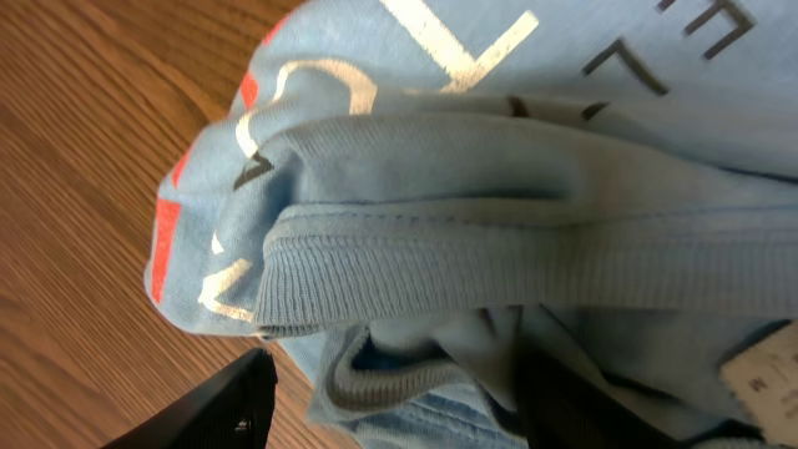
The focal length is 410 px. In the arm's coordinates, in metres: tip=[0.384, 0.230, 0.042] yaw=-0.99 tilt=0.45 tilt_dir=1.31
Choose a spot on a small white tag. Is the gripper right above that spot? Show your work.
Small white tag: pixel (761, 373)
Spot straight below the gripper: (394, 371)
Error right in the picture ≈ 0.072 m
Error up in the picture ≈ 0.008 m
Picture right, in the arm's axes = (cos(yaw), sin(yaw)) = (cos(-0.99), sin(-0.99)) = (0.549, -0.836)
Picture up, in the arm's axes = (-sin(yaw), cos(yaw)) = (0.836, 0.549)
Move = error right × picture right + error up × picture up = 0.072 × (0.549, -0.836) + 0.008 × (0.836, 0.549) = (0.046, -0.056) m
Goal = tip + move = (0.384, 0.230) + (0.046, -0.056) = (0.430, 0.174) m
Length of the move = √(0.046² + (-0.056)²) = 0.072 m
Lined up (within 0.02 m)? 0.072 ≥ 0.02, so no
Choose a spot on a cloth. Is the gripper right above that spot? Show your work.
Cloth: pixel (491, 173)
Spot straight below the gripper: (394, 371)
Error right in the picture ≈ 0.022 m
Error up in the picture ≈ 0.046 m
Picture right, in the arm's axes = (cos(yaw), sin(yaw)) = (cos(-0.99), sin(-0.99)) = (0.549, -0.836)
Picture up, in the arm's axes = (-sin(yaw), cos(yaw)) = (0.836, 0.549)
Move = error right × picture right + error up × picture up = 0.022 × (0.549, -0.836) + 0.046 × (0.836, 0.549) = (0.051, 0.007) m
Goal = tip + move = (0.384, 0.230) + (0.051, 0.007) = (0.435, 0.237) m
Length of the move = √(0.051² + 0.007²) = 0.051 m
Lined up (within 0.02 m)? 0.051 ≥ 0.02, so no
